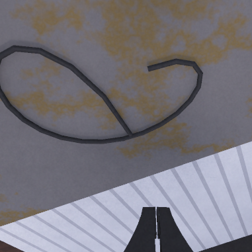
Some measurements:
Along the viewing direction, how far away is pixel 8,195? 0.290 metres
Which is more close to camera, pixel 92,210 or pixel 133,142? Pixel 133,142
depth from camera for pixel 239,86 0.216 metres
